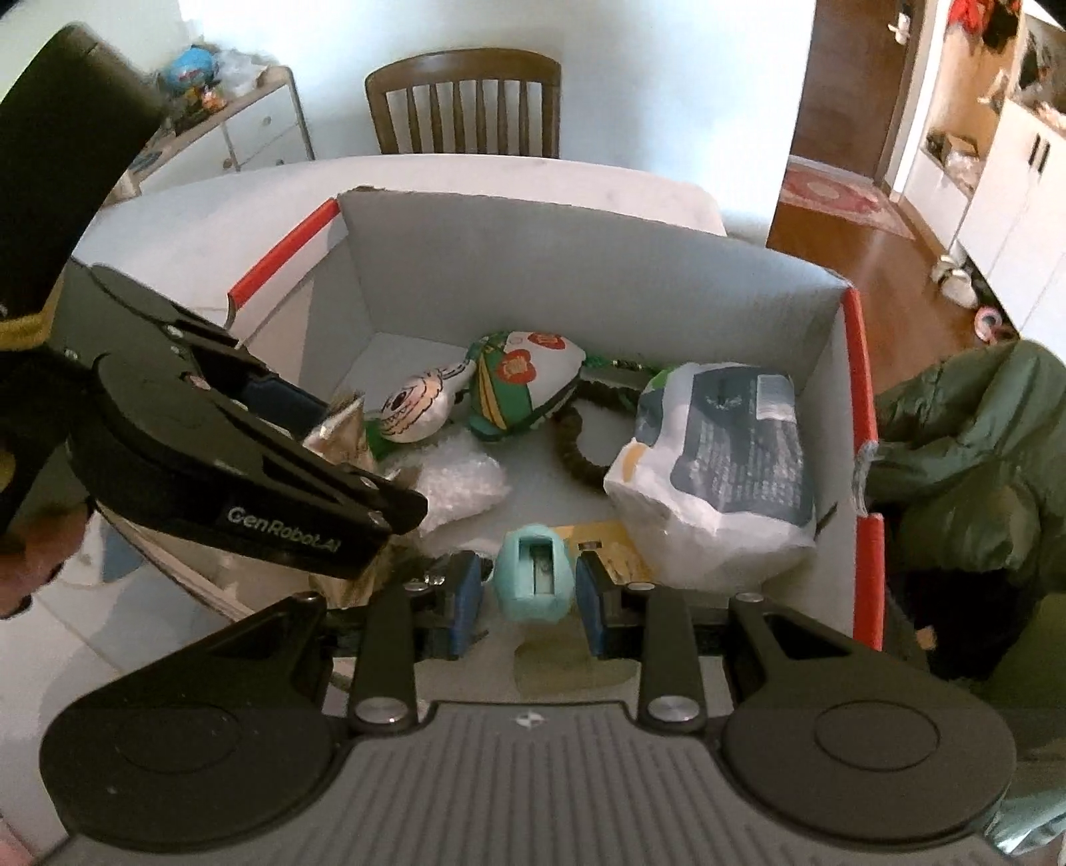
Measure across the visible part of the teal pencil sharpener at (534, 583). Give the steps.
Actual size ≈ 2.6 cm
Endpoints: (533, 621), (536, 524)
Apparent size = √((536 − 533)² + (621 − 524)²) = 97 px
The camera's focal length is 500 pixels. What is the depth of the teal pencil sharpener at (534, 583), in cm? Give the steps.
Distance from the camera = focal length × actual size ÷ apparent size = 500 × 2.6 ÷ 97 = 13.4 cm
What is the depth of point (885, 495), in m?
0.480
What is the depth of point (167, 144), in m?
0.712
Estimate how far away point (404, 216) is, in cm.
24.2
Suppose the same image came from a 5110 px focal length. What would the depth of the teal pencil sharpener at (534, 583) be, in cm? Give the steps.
Distance from the camera = focal length × actual size ÷ apparent size = 5110 × 2.6 ÷ 97 = 137.0 cm
